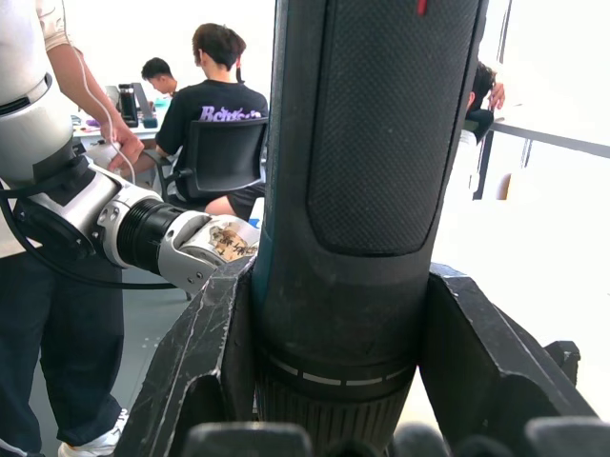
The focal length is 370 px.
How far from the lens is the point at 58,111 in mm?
249

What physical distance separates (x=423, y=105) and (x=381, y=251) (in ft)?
0.084

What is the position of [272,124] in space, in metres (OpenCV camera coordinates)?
(-0.006, -0.018, 0.068)

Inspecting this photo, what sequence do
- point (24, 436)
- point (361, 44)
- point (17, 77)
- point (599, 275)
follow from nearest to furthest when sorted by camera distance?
1. point (361, 44)
2. point (17, 77)
3. point (599, 275)
4. point (24, 436)

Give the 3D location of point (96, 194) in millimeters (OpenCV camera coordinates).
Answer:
(-157, -23, 282)

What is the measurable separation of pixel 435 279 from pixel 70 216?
0.901 feet

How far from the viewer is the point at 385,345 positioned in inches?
2.92

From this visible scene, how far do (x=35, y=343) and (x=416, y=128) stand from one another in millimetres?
866

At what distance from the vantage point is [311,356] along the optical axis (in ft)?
0.242

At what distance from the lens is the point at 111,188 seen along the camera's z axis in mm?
290

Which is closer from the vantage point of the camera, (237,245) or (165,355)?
(165,355)

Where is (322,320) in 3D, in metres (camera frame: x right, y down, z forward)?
(0.004, 0.018, 0.071)

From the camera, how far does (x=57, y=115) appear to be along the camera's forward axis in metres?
0.249

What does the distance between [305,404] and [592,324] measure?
14.87 inches

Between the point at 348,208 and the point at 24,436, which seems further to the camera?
the point at 24,436

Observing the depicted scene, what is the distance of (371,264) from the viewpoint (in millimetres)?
67

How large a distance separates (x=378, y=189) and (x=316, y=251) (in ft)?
0.050

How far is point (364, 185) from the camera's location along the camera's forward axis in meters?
0.062

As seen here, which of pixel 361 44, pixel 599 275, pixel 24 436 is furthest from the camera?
pixel 24 436

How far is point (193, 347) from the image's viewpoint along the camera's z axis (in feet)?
0.202

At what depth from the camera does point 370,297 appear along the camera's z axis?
69 millimetres

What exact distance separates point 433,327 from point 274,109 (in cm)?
5.3

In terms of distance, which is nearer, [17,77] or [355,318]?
[355,318]
